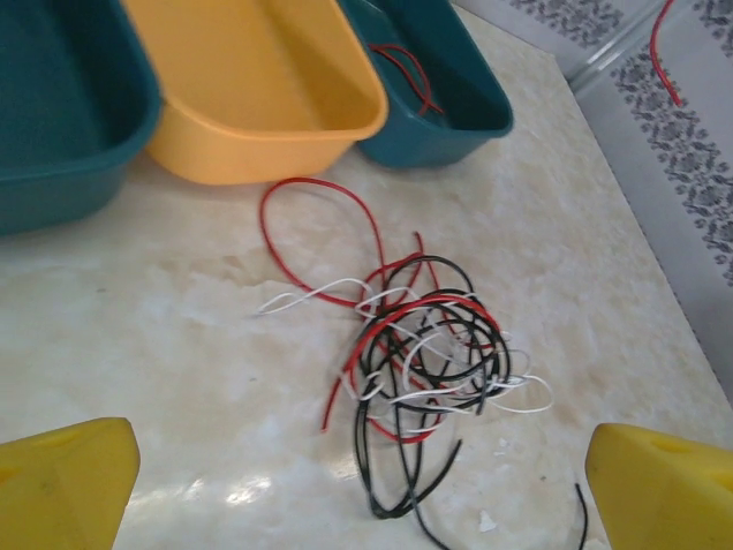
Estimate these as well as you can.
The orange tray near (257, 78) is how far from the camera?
In camera coordinates, the orange tray near (257, 78) has a depth of 0.343 m.
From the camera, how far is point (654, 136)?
The image puts point (654, 136) at a depth of 0.722 m.
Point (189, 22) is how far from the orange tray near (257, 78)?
Measured point to point, the orange tray near (257, 78) and point (189, 22) are 0.061 m apart.
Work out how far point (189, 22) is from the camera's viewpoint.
The estimated depth of point (189, 22) from the camera is 0.329 m.
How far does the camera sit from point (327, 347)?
The distance between the lens and point (327, 347) is 0.279 m.
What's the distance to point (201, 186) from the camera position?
Point (201, 186) has a depth from the camera of 0.279 m.
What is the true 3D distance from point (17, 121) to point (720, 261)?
Taking depth into account, point (17, 121) and point (720, 261) are 0.801 m apart.
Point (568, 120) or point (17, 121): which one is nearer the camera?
Comparing point (568, 120) and point (17, 121), the smaller distance from the camera belongs to point (17, 121).
